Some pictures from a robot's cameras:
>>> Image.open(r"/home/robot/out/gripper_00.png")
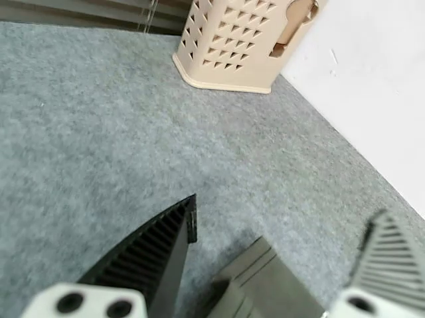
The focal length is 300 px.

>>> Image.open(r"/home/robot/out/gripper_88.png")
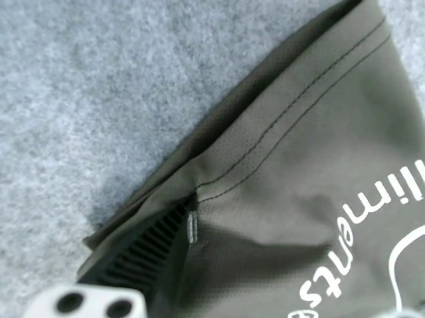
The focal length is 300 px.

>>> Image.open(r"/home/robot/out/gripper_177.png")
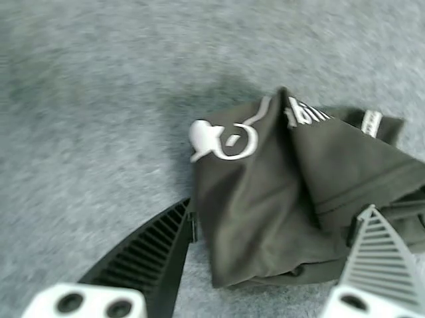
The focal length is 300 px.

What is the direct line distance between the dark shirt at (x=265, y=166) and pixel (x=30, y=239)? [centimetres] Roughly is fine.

19

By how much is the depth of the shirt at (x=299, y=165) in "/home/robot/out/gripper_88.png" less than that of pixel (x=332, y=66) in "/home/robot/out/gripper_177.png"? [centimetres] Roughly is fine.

9

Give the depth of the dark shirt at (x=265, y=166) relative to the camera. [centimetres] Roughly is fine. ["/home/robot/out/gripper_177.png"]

21

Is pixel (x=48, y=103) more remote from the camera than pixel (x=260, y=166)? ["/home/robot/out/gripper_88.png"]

No.

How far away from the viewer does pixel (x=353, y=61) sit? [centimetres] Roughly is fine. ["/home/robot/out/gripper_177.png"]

22

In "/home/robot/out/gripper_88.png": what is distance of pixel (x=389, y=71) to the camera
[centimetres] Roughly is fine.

14

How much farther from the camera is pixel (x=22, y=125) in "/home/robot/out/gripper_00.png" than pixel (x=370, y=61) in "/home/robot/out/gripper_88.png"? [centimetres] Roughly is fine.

9

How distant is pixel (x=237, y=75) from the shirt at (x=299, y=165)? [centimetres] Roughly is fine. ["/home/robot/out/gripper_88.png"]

5

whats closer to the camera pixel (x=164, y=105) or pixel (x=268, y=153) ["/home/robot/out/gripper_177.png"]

pixel (x=268, y=153)

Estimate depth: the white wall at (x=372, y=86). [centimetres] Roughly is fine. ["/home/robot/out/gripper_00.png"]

41

